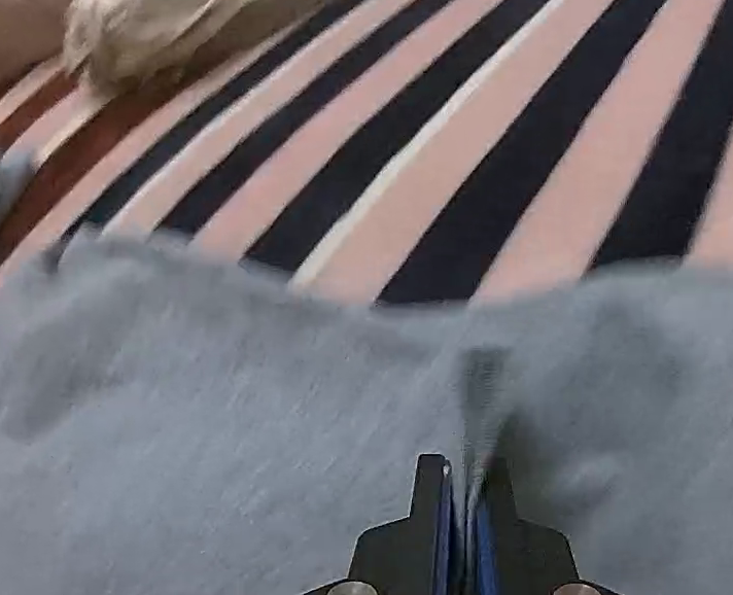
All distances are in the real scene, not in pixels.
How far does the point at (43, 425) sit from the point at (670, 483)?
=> Around 19.6 cm
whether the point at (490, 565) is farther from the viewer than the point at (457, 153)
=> Nope
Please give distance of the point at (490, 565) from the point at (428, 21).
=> Around 37.0 cm
